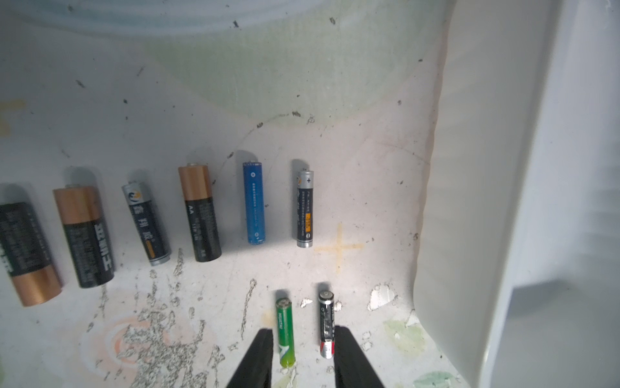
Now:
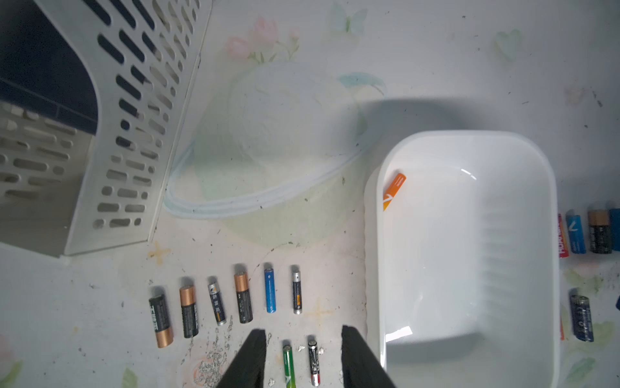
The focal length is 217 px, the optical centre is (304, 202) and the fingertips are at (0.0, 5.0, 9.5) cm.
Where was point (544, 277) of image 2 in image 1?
out of view
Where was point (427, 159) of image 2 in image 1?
out of view
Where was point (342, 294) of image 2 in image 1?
[381, 218]
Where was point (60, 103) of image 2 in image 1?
out of view
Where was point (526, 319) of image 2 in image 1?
out of view
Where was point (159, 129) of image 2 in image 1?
out of view
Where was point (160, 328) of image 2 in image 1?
[18, 268]
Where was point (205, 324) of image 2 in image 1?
[128, 263]
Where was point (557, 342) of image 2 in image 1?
out of view
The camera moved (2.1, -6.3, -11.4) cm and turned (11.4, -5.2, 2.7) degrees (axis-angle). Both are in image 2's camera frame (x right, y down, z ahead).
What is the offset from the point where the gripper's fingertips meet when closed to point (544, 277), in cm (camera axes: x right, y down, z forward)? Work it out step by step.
Same point in image 1: out of view, so can't triangulate
Estimated depth ≈ 19.5 cm
Right of the camera ≈ 21.6 cm
Down from the camera ≈ 6.3 cm
From the fingertips = (right, down, depth) - fingertips = (21.6, 6.3, 19.5) - (0.0, 5.0, 9.5) = (21.6, 1.3, 10.0) cm
Would the fingertips close on that exact spot? no
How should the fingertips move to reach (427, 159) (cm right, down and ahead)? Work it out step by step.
Same point in image 1: out of view, so can't triangulate
Estimated depth ≈ 24.0 cm
Right of the camera ≈ 13.6 cm
Down from the camera ≈ -4.4 cm
From the fingertips = (right, down, depth) - fingertips = (13.6, -4.4, 24.0) - (0.0, 5.0, 9.5) = (13.6, -9.4, 14.5) cm
Would the fingertips close on that exact spot? no
